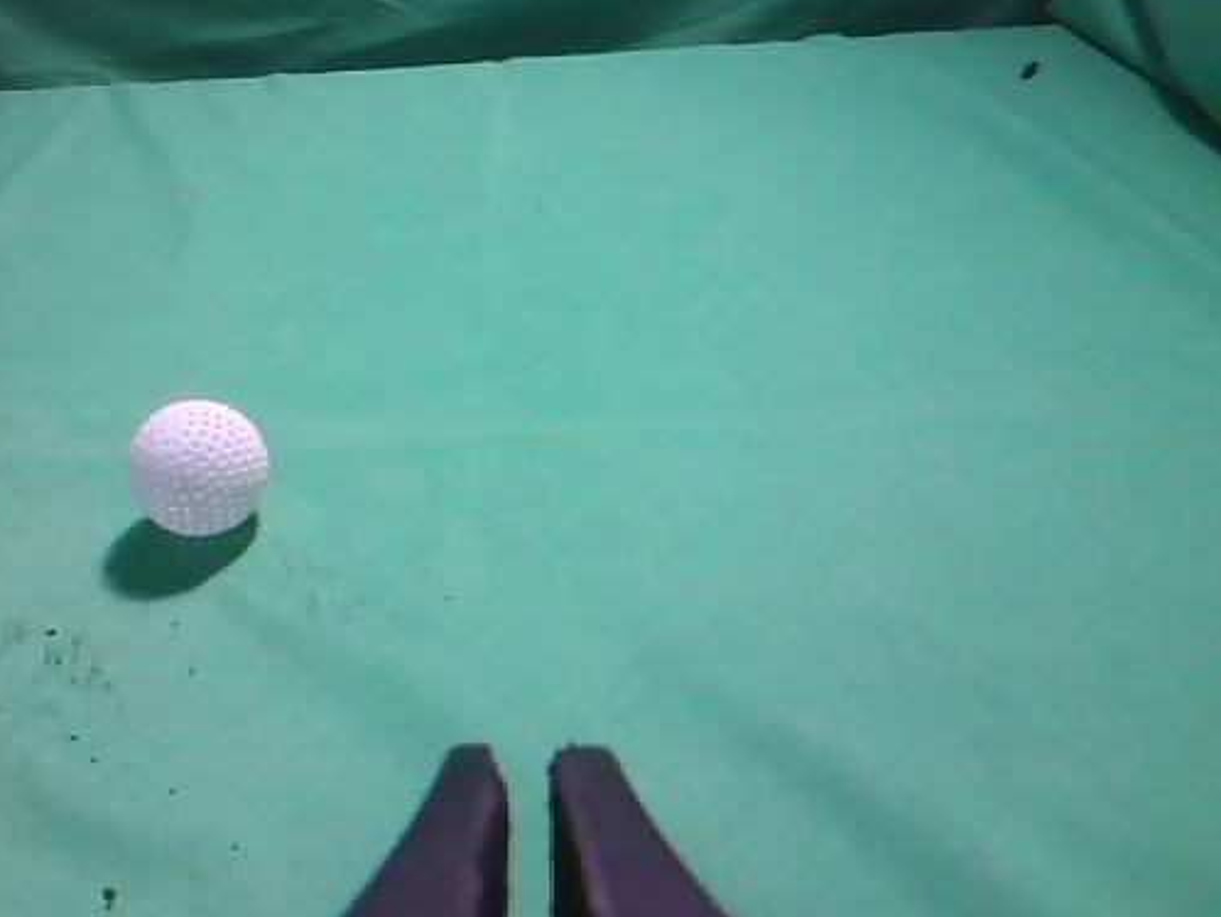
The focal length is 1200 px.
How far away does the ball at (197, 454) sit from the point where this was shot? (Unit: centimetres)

Roughly 34.5 centimetres.

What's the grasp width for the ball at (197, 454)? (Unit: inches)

Roughly 1.5 inches.

